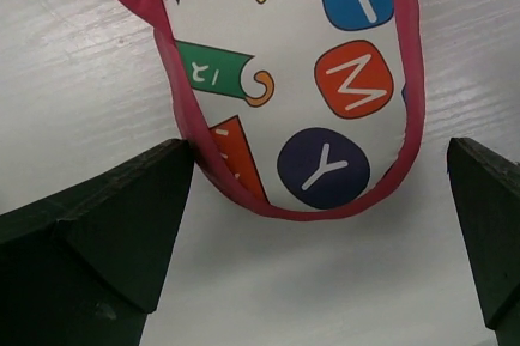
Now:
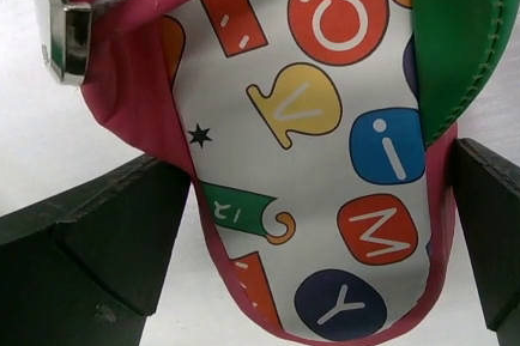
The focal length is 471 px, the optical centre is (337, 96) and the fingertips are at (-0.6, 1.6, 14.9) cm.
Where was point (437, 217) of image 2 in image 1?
[410, 57]
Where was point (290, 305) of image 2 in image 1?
[274, 173]
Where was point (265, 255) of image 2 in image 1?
[245, 119]
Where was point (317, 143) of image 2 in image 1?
out of view
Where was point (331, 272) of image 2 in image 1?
[312, 131]
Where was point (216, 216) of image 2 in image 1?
[194, 79]
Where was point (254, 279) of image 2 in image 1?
[235, 147]
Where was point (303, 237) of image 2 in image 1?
[283, 96]
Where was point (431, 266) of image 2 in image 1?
[409, 112]
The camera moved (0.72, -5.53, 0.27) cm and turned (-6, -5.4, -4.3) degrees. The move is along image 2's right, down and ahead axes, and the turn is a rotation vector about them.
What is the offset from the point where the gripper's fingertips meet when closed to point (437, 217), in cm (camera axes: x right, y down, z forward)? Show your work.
Match in image 1: (410, 57)
Lens distortion: small
With the camera's turn undone = (410, 57) rotated by (6, 5.4, 4.3) degrees = (462, 13)
Shift in y = 13 - 217 = -204 px
Pixels from centre = 13 - 96 = -83 px
Depth = (focal length * move down - pixels from centre * move ahead) / shift = (471 * (-5.53) - (-83) * 0.27) / (-204) = (-2604.63 - (-22.41)) / (-204) = -2582.22 / (-204) = 12.7 cm
Right of the camera = (x - centre x) * depth / focal length = (437 - 337) * 12.7 / 471 = 2.7 cm
Down from the camera = (y - centre y) * depth / focal length = (217 - 96) * 12.7 / 471 = 3.3 cm
Offset = (right, down, depth) - fingertips = (2.7, 3.3, 12.7) - (-0.6, 1.6, 14.9) = (3.3, 1.7, -2.2) cm
Between the fingers? maybe
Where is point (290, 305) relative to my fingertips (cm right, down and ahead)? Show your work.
Match in image 1: (274, 173)
Lens distortion: small
With the camera's turn undone = (274, 173) rotated by (6, 5.4, 4.3) degrees = (316, 119)
Shift in y = 119 - 305 = -186 px
Pixels from centre = 119 - 96 = 23 px
Depth = (focal length * move down - pixels from centre * move ahead) / shift = (471 * (-5.53) - 23 * 0.27) / (-186) = (-2604.63 - 6.21) / (-186) = -2610.84 / (-186) = 14.0 cm
Right of the camera = (x - centre x) * depth / focal length = (290 - 337) * 14.0 / 471 = -1.4 cm
Down from the camera = (y - centre y) * depth / focal length = (305 - 96) * 14.0 / 471 = 6.2 cm
Offset = (right, down, depth) - fingertips = (-1.4, 6.2, 14.0) - (-0.6, 1.6, 14.9) = (-0.8, 4.6, -0.9) cm
Between the fingers? no
